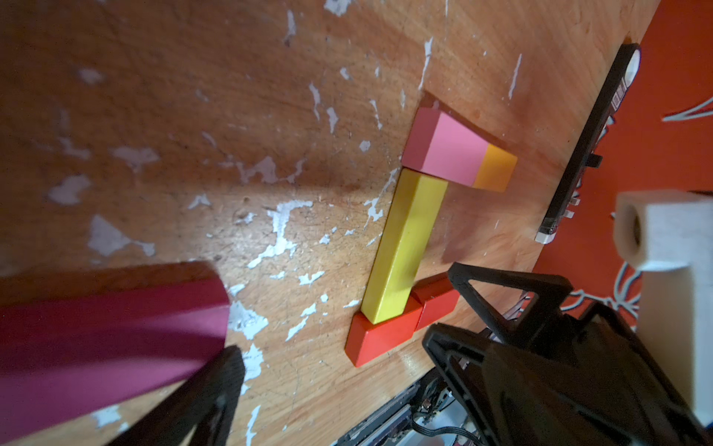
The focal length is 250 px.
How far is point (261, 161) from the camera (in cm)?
8.9
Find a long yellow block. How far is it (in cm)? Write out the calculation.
Pixel: (419, 192)
Edge pixels: (378, 323), (425, 174)
Size in the image = √((425 − 378)² + (323 − 174)²) = 156 px
Real size ≈ 8.8 cm
Depth = focal length × real size / size in the image = 250 × 8.8 / 156 = 14.1 cm
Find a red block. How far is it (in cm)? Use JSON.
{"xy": [436, 296], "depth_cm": 20.2}
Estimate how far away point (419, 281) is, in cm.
20.0
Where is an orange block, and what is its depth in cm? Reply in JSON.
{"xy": [372, 339], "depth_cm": 15.8}
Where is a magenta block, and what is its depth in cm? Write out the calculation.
Pixel: (87, 352)
Edge pixels: (104, 294), (118, 402)
Size in the image = √((118 − 104)² + (402 − 294)²) = 109 px
Real size ≈ 3.0 cm
Depth = focal length × real size / size in the image = 250 × 3.0 / 109 = 6.9 cm
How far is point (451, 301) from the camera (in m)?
0.225
